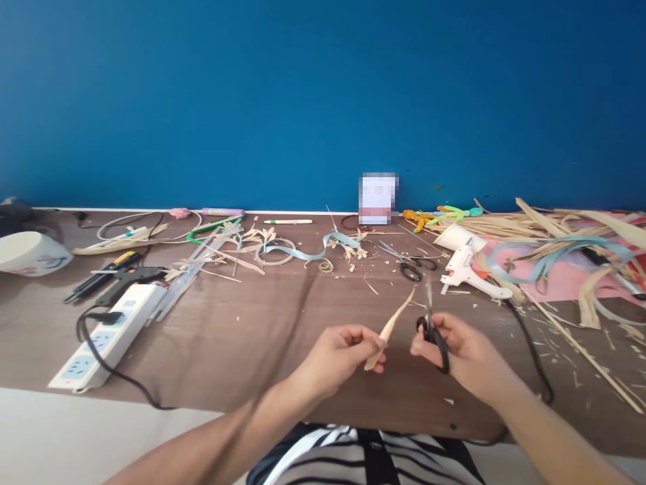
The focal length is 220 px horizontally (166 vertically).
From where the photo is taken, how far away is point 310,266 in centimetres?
44.8

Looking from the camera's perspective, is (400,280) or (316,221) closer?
(400,280)

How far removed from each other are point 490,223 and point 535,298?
20.7 centimetres

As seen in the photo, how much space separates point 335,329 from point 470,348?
14.6 centimetres

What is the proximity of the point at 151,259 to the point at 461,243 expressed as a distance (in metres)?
0.66

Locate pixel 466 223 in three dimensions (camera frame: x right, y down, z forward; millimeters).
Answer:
(313, -57, 453)

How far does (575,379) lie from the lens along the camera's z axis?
0.28 m

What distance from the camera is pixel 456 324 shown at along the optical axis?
0.24m

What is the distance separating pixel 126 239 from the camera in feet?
1.80

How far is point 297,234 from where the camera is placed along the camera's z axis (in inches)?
20.34

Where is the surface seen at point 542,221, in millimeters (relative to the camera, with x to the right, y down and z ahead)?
(460, -60, 427)

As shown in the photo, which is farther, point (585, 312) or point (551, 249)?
point (551, 249)

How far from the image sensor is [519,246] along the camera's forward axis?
1.398 ft

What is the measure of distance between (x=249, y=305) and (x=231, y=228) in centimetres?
24.0

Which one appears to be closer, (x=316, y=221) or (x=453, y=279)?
(x=453, y=279)

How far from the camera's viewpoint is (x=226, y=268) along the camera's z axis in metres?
0.47

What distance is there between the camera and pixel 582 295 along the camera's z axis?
0.35 meters

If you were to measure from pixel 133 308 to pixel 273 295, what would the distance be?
0.767 feet

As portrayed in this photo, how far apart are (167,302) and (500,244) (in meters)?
0.68

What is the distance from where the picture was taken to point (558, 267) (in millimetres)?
390

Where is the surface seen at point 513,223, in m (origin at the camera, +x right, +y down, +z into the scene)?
(0.409, -0.054, 0.442)
